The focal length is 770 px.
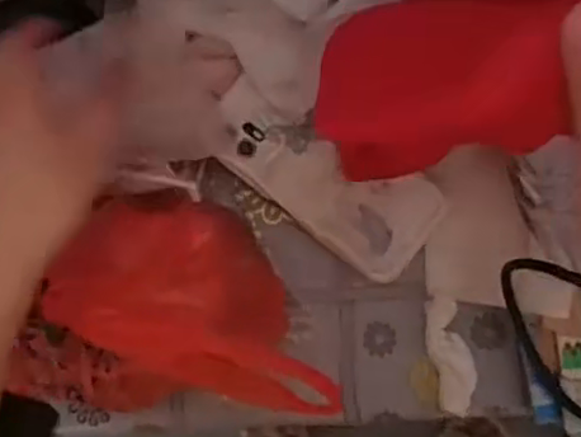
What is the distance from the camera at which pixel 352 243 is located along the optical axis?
0.519m

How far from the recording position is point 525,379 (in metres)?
0.509

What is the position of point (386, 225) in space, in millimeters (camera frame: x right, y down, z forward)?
(64, 5, 520)

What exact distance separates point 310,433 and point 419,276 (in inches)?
30.67

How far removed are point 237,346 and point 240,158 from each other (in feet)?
0.444

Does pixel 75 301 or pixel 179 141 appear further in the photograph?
pixel 179 141

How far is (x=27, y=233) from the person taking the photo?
341 millimetres

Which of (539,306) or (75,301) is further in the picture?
(539,306)

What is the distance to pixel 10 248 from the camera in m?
0.336

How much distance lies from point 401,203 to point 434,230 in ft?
0.098

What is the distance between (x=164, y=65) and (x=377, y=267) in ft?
0.649

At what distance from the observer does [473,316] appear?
526 millimetres

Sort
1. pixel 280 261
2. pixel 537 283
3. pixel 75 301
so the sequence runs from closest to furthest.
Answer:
pixel 75 301
pixel 537 283
pixel 280 261

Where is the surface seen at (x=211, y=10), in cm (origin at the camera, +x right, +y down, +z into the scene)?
(-5.2, -13.6, 50.4)

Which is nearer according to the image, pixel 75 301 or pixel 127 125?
pixel 75 301

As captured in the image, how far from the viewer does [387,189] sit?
518 mm

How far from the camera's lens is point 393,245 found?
20.51 inches

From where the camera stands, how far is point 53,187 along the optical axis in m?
0.348

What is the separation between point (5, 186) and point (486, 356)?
13.19 inches

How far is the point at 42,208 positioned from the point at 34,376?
180 millimetres

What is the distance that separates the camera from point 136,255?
45.2 cm

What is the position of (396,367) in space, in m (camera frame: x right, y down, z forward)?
(0.072, 0.103, 0.527)

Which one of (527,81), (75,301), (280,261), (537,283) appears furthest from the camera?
(280,261)
